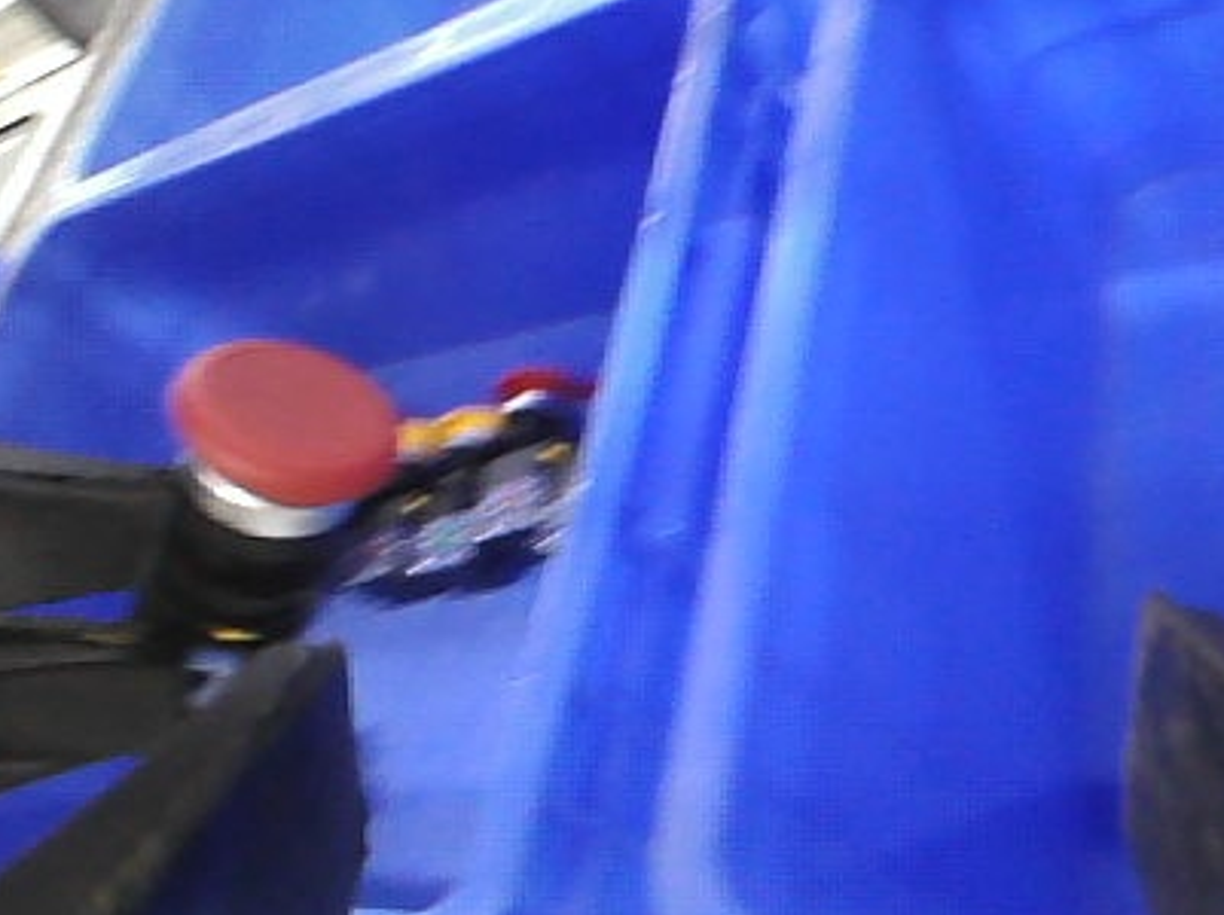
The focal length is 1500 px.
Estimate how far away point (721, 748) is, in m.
0.307
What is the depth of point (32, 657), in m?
0.244
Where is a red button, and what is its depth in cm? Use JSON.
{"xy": [282, 419], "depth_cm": 24.5}
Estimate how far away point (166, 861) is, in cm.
8.3
